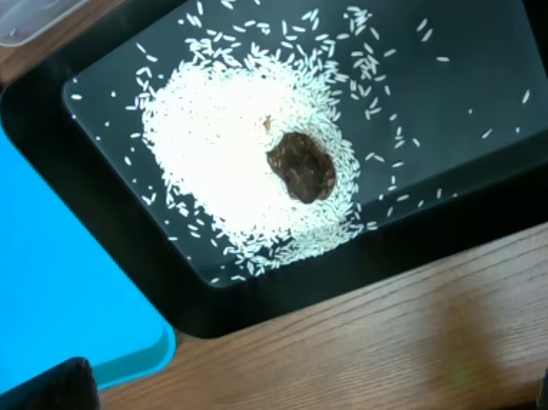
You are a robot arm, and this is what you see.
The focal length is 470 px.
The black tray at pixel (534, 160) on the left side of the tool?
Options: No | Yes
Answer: No
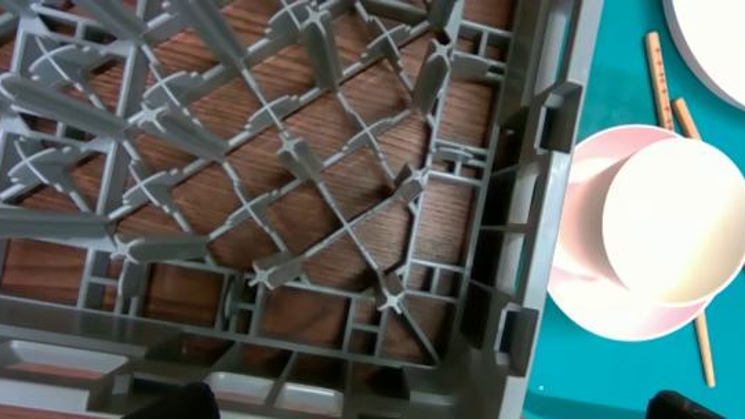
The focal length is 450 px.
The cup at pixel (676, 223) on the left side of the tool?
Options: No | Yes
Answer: No
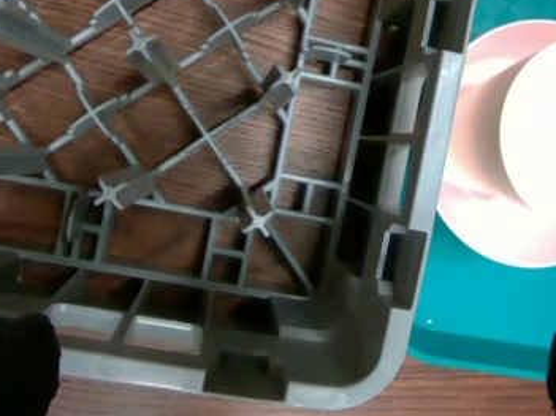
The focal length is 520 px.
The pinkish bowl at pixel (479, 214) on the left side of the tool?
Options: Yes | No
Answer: No
